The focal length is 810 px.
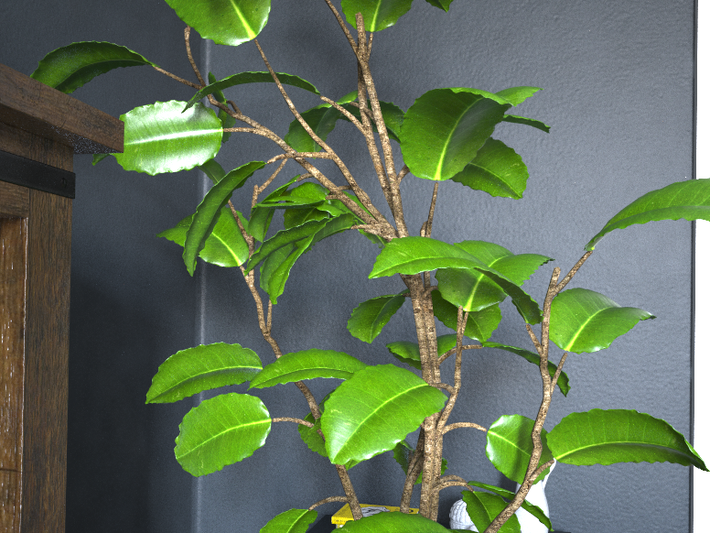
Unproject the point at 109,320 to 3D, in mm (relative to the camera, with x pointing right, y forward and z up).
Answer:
(-572, 1883, -125)

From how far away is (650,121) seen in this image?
2145 millimetres

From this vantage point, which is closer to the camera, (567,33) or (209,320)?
(567,33)

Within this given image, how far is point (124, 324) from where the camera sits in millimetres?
1955

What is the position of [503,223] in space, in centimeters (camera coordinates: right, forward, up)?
(40, 221, 12)

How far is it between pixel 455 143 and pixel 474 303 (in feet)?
0.75

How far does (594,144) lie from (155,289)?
48.1 inches

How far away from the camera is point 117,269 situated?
1.92 meters

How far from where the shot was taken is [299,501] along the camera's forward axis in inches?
90.1

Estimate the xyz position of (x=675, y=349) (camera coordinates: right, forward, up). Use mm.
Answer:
(831, 2097, -215)

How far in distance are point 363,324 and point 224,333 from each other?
1.06 meters

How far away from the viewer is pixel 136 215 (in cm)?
202

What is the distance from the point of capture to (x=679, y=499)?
6.80 ft

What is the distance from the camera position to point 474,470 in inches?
86.2

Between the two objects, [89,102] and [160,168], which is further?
[89,102]

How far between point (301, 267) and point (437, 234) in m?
0.40

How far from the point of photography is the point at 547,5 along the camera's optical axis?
87.5 inches

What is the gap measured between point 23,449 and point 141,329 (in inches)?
46.4

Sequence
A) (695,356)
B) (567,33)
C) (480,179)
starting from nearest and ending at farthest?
(480,179)
(695,356)
(567,33)

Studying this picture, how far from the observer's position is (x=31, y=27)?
160 centimetres

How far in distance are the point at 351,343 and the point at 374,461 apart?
33 cm

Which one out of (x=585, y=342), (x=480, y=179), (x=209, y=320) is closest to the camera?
(x=585, y=342)

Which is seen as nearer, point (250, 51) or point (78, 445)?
point (78, 445)
